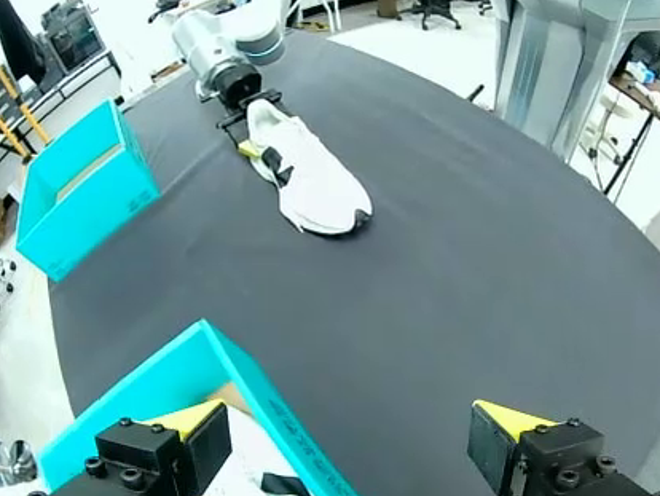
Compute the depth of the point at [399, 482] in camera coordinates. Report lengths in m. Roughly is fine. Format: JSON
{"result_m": 0.30}
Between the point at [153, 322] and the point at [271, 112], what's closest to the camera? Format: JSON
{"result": "point at [153, 322]"}
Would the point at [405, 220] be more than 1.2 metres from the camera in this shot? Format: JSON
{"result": false}
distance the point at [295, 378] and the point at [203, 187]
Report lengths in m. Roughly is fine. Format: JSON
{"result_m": 0.40}
